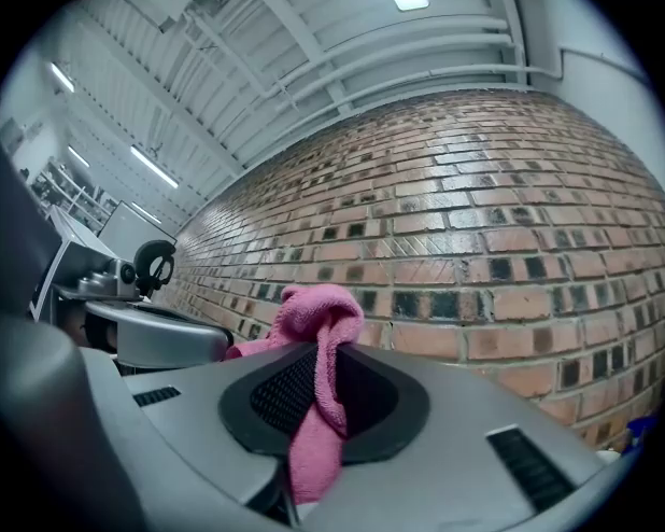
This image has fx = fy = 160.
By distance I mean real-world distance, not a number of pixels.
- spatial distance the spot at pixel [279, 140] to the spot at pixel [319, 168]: 43 in.
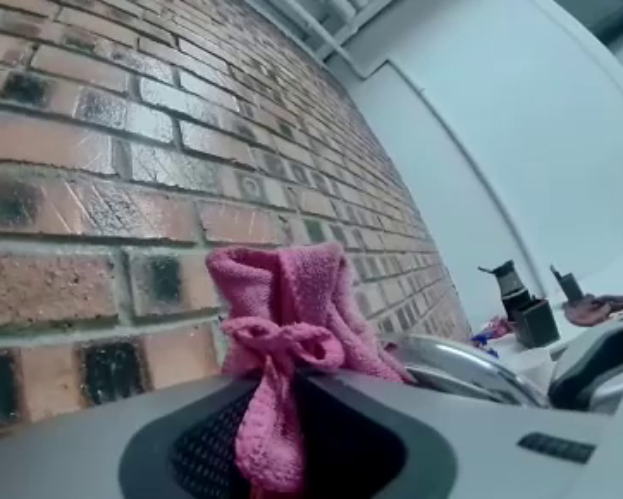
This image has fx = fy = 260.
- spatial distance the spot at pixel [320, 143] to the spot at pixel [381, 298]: 16 in.
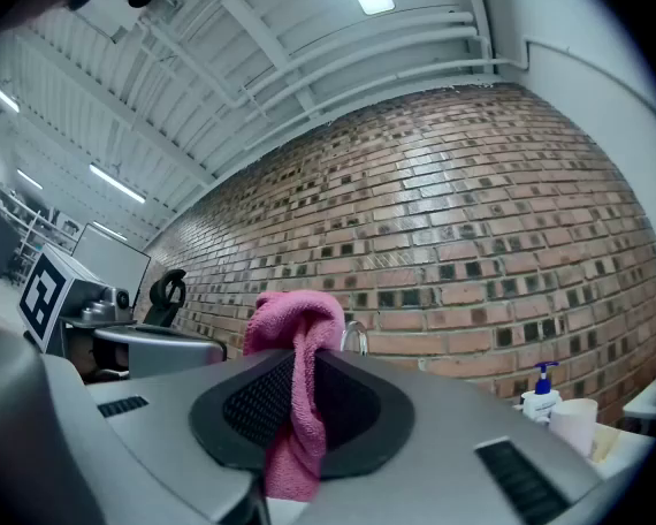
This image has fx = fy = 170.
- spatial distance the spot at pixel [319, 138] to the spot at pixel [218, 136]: 53 in.
